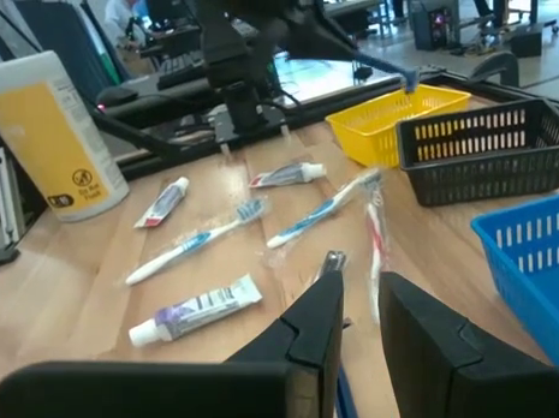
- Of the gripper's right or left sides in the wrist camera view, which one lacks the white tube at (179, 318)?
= right
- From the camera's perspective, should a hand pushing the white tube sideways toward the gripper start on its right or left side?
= left
